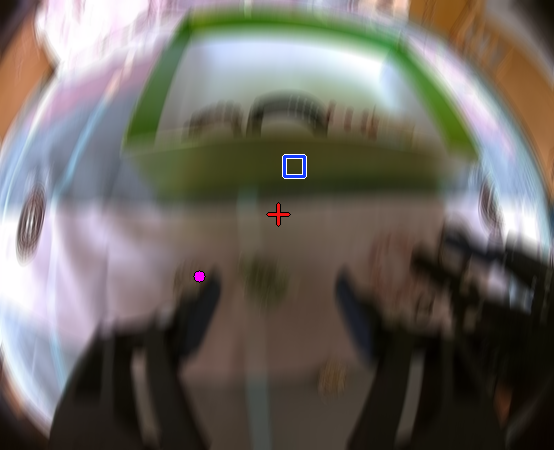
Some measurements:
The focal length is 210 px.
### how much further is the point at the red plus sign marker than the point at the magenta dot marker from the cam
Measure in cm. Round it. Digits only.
2

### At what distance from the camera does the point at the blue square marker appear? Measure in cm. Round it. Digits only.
13

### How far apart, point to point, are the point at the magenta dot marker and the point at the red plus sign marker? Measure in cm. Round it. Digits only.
7

